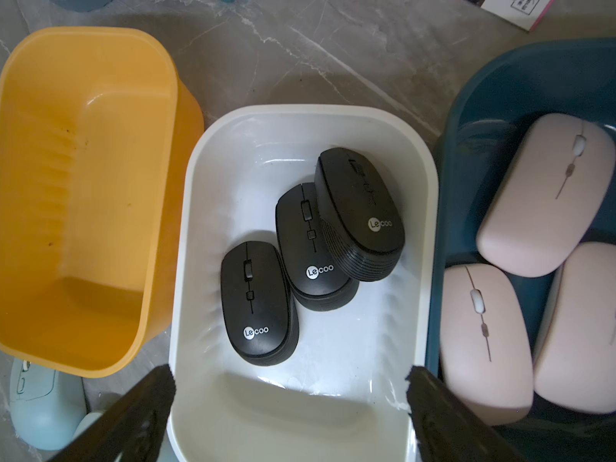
> Should the end effector go left or right so it's aligned with the white bin at pixel (306, 419)?
A: right
B: left
A: right
> Should the end effector go left or right so it's aligned with the dark teal bin at pixel (486, 80)?
A: right
B: left
A: right
> Along the gripper's axis, how far is the dark teal bin at pixel (486, 80) ahead of the jaws?
A: 6.4 centimetres
B: 3.6 centimetres
C: 2.1 centimetres
D: 11.2 centimetres
D: 11.2 centimetres
